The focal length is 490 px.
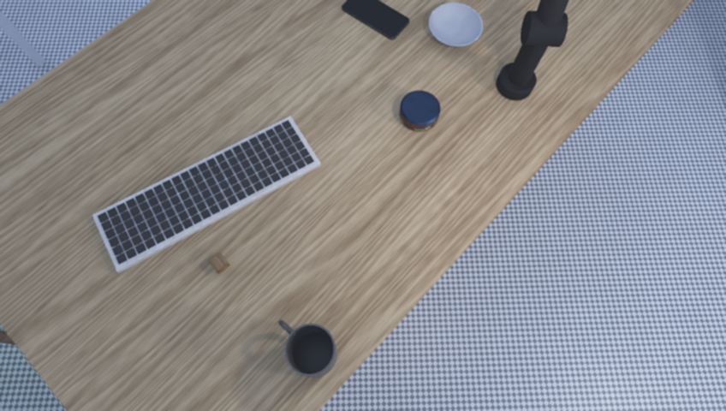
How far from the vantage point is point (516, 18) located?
1.148 meters

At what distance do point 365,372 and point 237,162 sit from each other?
85.0cm

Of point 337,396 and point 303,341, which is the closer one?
point 303,341

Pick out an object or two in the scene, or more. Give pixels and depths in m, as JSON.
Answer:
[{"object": "can", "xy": [419, 110], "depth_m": 1.012}, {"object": "keyboard", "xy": [204, 193], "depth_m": 0.956}, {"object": "mug", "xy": [310, 349], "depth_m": 0.867}, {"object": "bowl", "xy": [455, 24], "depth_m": 1.134}]

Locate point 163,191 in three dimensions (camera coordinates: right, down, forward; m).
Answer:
(-0.392, -0.028, 0.959)

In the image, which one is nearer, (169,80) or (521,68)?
(521,68)

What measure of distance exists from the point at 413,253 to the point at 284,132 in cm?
36.3

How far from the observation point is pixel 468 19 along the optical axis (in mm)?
1132

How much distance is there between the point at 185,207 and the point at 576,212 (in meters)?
1.348

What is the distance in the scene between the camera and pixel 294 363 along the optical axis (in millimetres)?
852

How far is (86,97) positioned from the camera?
1049mm

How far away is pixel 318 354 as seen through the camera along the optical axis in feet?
2.837

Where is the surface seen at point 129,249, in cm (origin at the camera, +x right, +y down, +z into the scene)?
(-43.7, 8.3, 91.3)

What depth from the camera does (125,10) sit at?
78.87 inches

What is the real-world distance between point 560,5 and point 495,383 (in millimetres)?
1123

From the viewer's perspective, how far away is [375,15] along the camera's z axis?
1133mm

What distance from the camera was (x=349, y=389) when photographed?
4.919 ft

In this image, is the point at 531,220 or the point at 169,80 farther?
the point at 531,220
